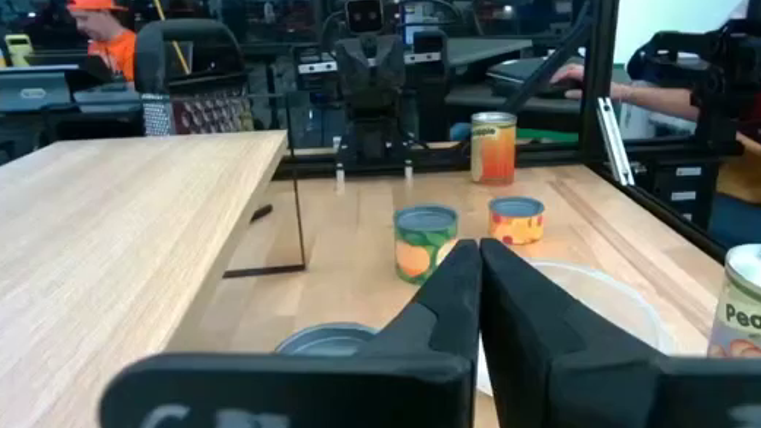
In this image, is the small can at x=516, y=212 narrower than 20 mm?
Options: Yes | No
No
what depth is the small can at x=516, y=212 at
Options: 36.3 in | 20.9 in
20.9 in
